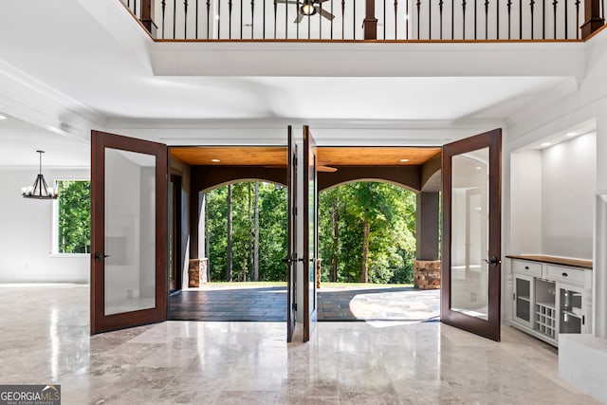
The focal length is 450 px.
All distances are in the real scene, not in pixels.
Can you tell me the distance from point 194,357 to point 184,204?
5.38 m

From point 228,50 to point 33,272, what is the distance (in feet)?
27.8

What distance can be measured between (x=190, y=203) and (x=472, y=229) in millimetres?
6118

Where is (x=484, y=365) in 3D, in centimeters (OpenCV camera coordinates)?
(163, 147, 408)

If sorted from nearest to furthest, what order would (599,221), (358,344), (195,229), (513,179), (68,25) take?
(68,25), (599,221), (358,344), (513,179), (195,229)

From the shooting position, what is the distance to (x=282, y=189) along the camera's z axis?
17.8 metres

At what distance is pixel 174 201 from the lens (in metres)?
9.18

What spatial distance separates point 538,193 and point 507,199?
39 cm

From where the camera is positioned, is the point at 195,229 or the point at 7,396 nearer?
the point at 7,396

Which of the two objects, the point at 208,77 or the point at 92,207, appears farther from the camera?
the point at 92,207

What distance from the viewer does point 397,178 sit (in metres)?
9.83

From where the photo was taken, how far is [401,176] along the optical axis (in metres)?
9.84

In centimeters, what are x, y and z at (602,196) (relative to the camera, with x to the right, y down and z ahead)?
(255, -5, 387)

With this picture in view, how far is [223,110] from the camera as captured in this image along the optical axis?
18.0 ft

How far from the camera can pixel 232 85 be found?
14.9 ft

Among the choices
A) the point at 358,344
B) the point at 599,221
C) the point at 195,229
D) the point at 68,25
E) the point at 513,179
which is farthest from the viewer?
the point at 195,229

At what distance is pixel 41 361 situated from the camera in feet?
13.5

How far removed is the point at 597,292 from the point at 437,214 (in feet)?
20.0

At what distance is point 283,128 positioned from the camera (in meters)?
6.07

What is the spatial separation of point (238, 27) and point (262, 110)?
121 inches

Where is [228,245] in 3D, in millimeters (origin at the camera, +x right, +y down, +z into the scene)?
(-2750, 1556, 16547)

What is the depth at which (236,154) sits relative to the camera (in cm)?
793

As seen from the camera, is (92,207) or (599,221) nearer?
(599,221)
